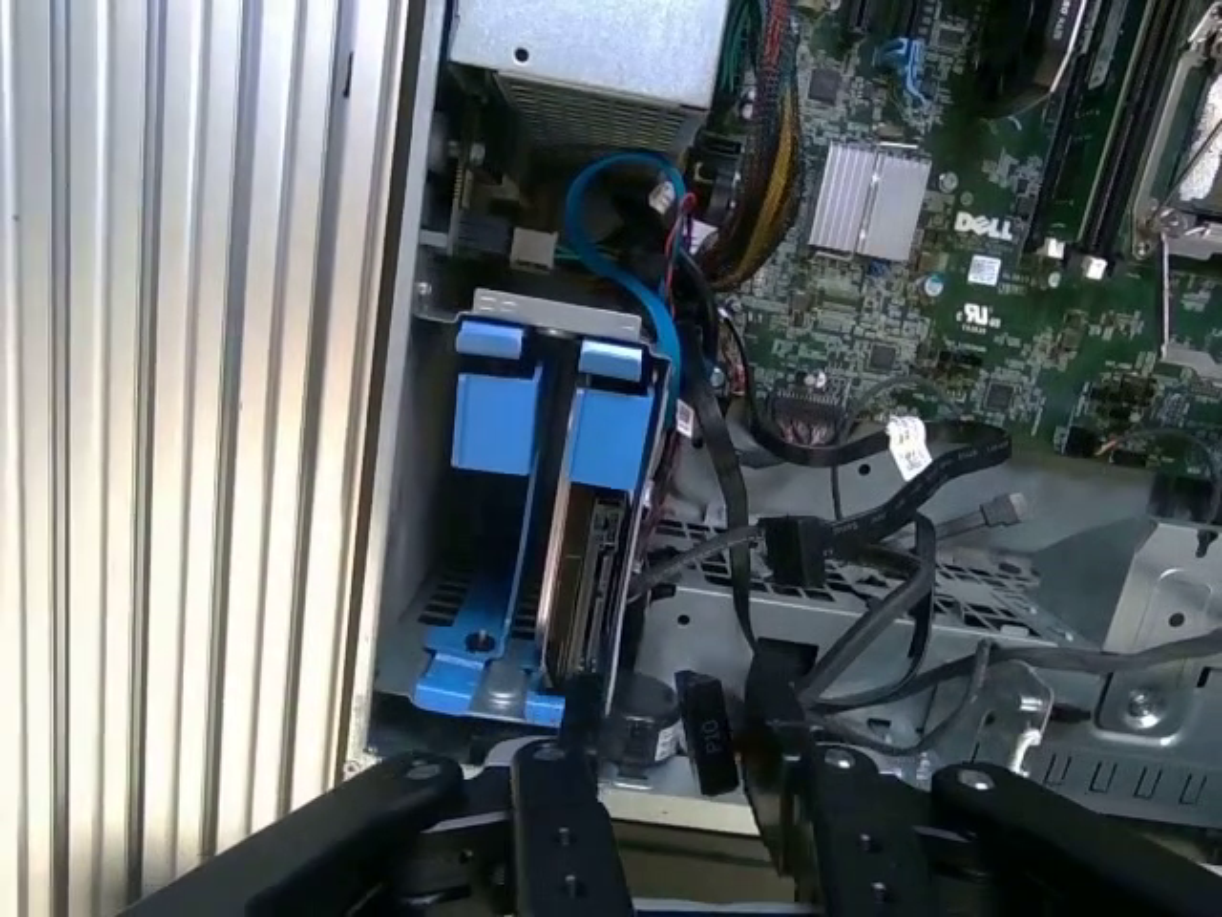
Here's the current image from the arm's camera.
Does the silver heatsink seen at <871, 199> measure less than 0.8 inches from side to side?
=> No
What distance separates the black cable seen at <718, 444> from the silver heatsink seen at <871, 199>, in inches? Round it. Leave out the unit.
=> 6
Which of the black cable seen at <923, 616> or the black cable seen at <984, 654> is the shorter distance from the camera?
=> black cable seen at <984, 654>
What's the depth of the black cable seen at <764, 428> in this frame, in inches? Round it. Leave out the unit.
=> 13
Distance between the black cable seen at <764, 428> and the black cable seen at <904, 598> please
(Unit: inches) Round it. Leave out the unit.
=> 4
